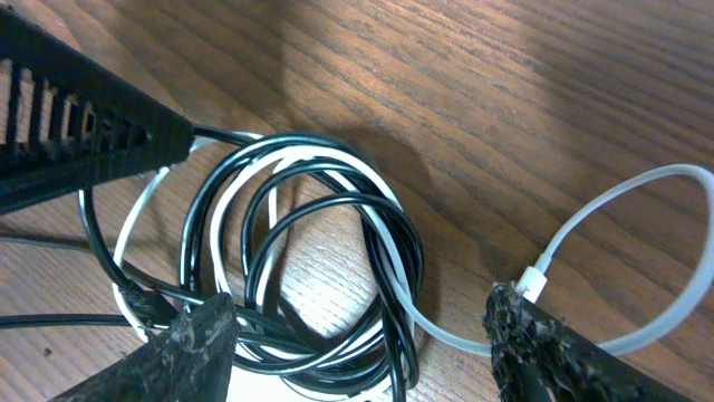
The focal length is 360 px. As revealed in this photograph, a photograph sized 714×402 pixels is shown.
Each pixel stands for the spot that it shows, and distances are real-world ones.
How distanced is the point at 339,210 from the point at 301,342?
0.060m

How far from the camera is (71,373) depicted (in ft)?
0.587

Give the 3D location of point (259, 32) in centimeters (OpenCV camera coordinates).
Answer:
(-4.8, -8.5, 18.5)

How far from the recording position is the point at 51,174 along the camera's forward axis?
0.328 ft

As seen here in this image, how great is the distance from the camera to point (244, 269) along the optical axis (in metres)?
0.164

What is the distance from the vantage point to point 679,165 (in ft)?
0.470

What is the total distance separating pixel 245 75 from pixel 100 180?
9.4 centimetres

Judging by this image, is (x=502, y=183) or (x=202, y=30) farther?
(x=202, y=30)

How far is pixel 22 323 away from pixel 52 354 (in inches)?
0.98

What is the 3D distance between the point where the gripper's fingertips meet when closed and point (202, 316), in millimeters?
37

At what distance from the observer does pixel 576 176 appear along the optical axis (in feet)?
0.490

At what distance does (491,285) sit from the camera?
15.0cm

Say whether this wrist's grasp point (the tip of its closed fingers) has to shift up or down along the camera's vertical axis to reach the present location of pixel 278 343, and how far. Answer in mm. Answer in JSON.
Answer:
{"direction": "down", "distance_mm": 26}

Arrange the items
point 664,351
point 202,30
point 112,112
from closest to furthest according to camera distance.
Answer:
point 112,112 < point 664,351 < point 202,30

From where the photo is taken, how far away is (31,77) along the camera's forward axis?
91 millimetres

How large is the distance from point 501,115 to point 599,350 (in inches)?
4.58

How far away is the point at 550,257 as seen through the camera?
146 millimetres

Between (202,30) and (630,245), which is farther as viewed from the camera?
(202,30)

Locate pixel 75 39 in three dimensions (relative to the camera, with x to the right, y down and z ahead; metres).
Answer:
(-0.160, -0.092, 0.206)

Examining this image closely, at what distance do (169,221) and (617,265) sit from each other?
7.91 inches

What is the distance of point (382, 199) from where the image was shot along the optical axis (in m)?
0.140

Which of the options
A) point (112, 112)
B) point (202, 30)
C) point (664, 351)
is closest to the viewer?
point (112, 112)

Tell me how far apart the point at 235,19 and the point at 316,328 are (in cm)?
16.1

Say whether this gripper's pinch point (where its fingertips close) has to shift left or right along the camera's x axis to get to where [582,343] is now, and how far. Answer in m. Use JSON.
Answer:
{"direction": "right", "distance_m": 0.042}

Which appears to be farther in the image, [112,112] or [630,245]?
[630,245]

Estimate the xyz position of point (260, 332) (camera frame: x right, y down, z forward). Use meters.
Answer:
(-0.040, 0.057, 0.155)

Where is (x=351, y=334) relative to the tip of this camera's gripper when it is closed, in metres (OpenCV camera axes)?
(0.000, 0.017, 0.045)
